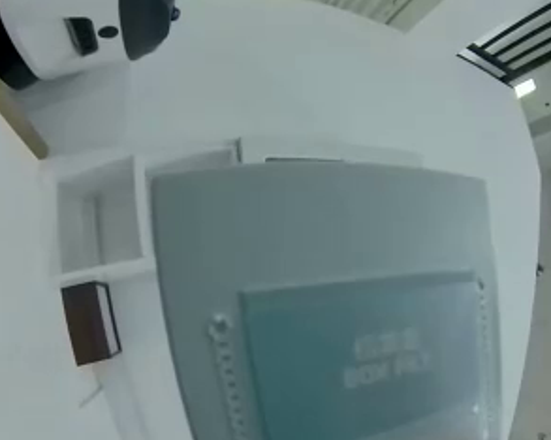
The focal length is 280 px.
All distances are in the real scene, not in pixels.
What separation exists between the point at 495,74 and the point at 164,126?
7.964ft

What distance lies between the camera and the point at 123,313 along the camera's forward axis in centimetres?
79.4

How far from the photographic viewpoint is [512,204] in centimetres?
153.4

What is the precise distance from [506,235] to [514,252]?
0.470 feet

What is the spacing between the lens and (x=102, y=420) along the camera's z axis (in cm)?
62.6

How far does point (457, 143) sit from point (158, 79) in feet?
4.783

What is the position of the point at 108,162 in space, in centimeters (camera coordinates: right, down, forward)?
(-40.2, -15.2, 70.2)

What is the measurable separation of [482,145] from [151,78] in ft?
5.749

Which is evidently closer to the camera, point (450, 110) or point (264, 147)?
point (264, 147)

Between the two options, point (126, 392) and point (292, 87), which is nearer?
point (126, 392)

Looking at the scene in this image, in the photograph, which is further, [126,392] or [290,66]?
[290,66]

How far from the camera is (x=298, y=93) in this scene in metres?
1.177

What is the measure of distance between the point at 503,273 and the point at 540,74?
10.453 feet

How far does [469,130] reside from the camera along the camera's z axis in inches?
59.38

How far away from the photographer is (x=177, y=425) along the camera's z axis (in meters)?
0.742

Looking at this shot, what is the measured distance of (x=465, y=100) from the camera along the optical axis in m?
1.576

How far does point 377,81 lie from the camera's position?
1.336 metres

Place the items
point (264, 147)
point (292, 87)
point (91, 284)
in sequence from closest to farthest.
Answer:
point (91, 284) < point (264, 147) < point (292, 87)

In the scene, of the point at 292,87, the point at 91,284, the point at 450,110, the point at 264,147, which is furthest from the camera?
the point at 450,110

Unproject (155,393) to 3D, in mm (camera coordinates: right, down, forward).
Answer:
(-392, 488, 756)

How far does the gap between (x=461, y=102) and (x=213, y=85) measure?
1.429m

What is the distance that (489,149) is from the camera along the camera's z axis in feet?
5.090

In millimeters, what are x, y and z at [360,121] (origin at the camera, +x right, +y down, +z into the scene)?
(346, -443, 1234)
